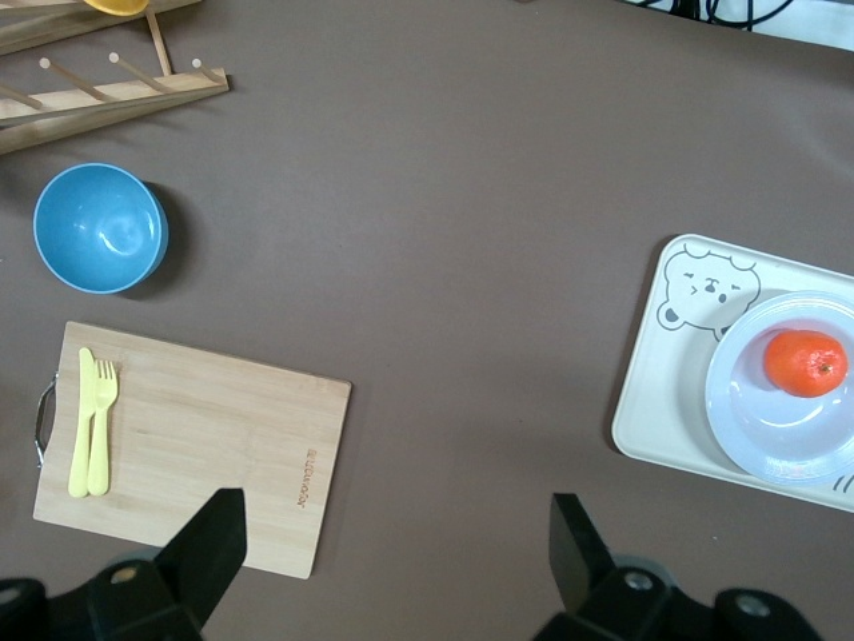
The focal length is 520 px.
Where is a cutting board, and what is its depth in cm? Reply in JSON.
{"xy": [203, 421], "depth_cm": 59.1}
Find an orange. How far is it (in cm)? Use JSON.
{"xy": [805, 361], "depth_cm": 54.4}
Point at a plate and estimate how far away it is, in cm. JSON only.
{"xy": [787, 440], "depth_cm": 60.5}
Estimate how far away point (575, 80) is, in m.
0.58
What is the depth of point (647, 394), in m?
0.60
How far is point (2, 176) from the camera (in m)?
0.58
